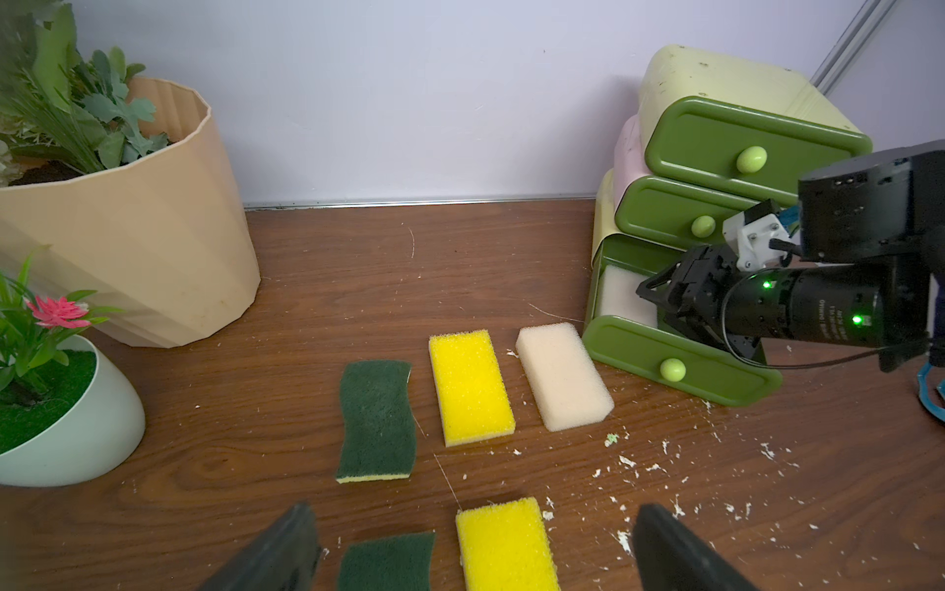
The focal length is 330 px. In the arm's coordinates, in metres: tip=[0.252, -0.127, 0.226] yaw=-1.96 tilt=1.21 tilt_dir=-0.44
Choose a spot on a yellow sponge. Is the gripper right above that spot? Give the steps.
Yellow sponge: pixel (506, 547)
Spot straight below the gripper: below the image
Offset right in the image ≈ 0.053 m
Offset up in the image ≈ 0.024 m
Image right, in the arm's axes = (cos(yaw), sin(yaw)) = (cos(-1.96), sin(-1.96)) = (-0.379, -0.925)
Image up, in the arm's axes = (-sin(yaw), cos(yaw)) = (0.925, -0.379)
Move = offset right × image right + offset up × image up = 0.053 × (-0.379, -0.925) + 0.024 × (0.925, -0.379) = (0.002, -0.058) m
Target = tip + move = (0.252, -0.127) + (0.002, -0.058) = (0.254, -0.185) m
Distance to move = √(0.002² + (-0.058)²) = 0.058 m
Lined up (within 0.02 m)? 0.058 ≥ 0.02, so no
